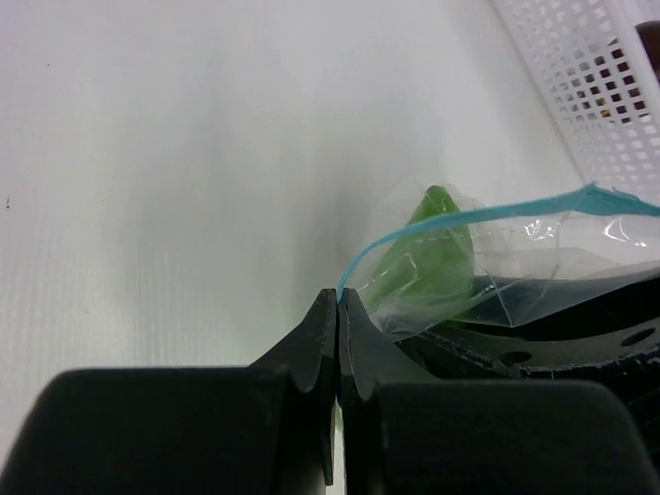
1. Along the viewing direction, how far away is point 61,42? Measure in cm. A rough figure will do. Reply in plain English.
From the lens, point 61,42 is about 22 cm away.
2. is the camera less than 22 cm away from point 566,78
no
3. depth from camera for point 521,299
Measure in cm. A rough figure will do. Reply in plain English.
The distance from the camera to point 521,299 is 18 cm.
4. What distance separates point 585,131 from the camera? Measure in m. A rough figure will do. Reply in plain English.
The camera sees point 585,131 at a depth of 0.35 m.
